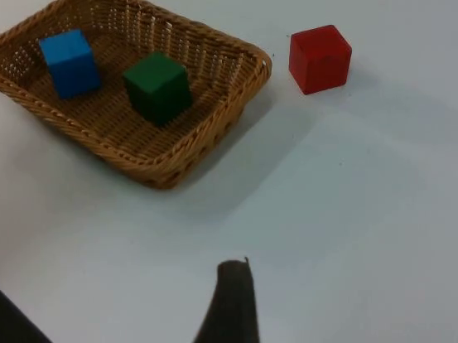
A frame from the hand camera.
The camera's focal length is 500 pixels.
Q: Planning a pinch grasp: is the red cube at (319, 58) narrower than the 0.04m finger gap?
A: No.
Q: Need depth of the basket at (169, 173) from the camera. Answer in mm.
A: Roughly 461mm.
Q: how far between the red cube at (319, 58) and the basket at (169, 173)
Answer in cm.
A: Best guess: 20.2cm.
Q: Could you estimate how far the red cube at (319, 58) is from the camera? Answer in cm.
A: Depth: 52.3cm.
